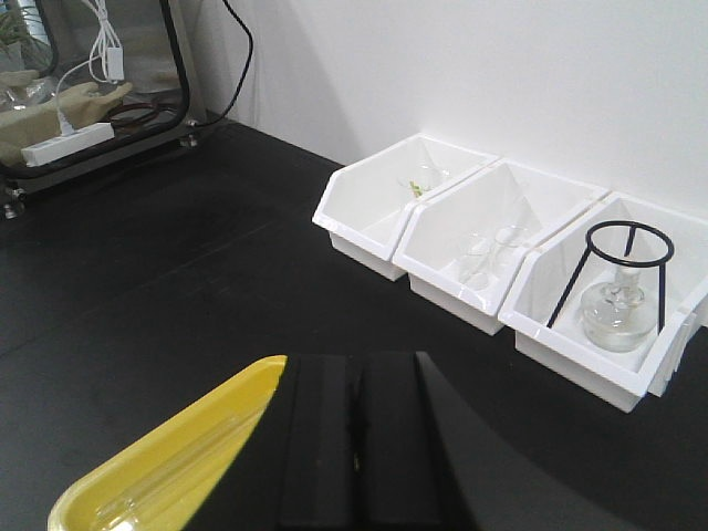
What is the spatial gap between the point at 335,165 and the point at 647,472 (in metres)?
0.742

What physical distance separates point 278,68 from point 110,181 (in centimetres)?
39.9

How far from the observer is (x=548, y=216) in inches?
30.15

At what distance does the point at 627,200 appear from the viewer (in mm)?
677

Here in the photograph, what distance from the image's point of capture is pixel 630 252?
61.4 cm

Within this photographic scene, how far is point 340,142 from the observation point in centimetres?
105.7

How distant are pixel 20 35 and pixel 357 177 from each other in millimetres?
682

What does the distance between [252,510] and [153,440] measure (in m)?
0.510

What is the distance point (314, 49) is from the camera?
0.994 meters

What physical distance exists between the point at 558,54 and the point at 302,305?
44.5 cm

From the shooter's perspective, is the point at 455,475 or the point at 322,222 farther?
the point at 322,222

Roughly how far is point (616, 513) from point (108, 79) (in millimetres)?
1040

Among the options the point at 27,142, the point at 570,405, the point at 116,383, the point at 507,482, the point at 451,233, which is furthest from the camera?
the point at 27,142

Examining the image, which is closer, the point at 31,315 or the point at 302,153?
the point at 31,315

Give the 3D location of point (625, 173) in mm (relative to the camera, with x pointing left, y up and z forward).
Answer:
(-328, 91, 674)

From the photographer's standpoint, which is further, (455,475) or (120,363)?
(120,363)

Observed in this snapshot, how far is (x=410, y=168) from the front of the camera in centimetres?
87.6

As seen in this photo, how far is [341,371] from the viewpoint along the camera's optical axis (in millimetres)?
103

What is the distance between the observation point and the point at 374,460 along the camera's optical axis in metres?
0.082

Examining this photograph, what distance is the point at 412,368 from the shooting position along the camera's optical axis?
10.6 cm

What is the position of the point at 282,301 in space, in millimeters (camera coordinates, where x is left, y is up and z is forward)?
(96, -71, 737)

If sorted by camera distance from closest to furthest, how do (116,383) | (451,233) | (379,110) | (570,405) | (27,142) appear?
(570,405)
(116,383)
(451,233)
(379,110)
(27,142)

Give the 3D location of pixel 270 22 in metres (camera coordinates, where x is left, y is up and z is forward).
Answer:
(0.159, 0.429, 1.053)
